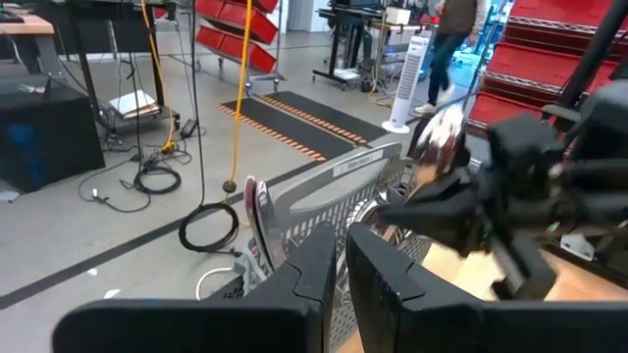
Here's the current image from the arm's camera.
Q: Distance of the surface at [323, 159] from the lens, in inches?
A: Roughly 98.2 inches
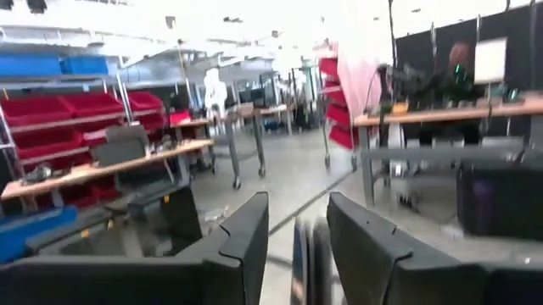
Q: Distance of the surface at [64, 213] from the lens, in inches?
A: Roughly 83.4 inches
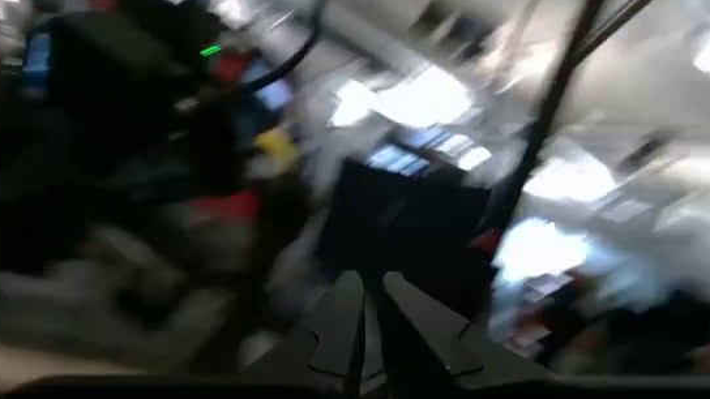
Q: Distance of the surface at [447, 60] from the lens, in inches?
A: Roughly 148.5 inches
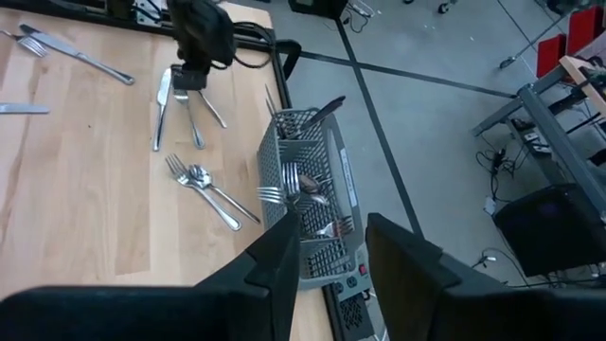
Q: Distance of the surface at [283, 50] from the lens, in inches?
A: Roughly 34.4 inches
